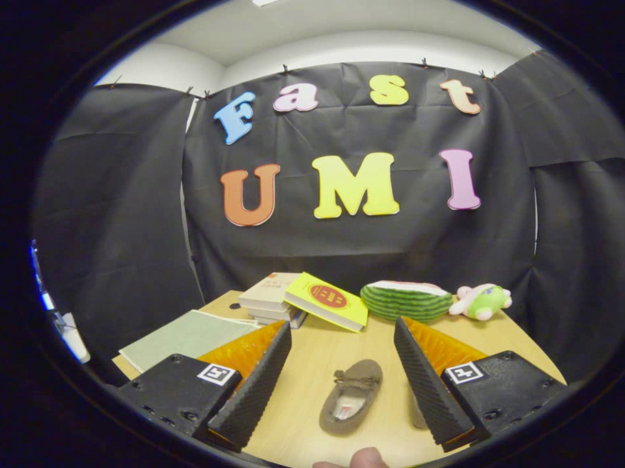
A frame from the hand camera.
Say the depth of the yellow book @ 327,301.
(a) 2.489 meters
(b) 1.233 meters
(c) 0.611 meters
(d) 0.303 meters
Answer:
(c)
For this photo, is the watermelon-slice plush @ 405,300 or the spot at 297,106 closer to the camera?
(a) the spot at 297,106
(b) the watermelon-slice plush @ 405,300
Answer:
(b)
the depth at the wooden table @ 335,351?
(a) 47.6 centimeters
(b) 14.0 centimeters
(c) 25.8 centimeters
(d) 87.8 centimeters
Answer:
(a)
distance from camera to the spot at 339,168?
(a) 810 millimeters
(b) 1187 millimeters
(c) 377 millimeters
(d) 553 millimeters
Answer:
(a)
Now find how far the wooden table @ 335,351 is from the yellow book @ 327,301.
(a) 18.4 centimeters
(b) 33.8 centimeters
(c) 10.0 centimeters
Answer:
(a)
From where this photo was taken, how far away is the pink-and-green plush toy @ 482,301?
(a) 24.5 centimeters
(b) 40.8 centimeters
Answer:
(b)
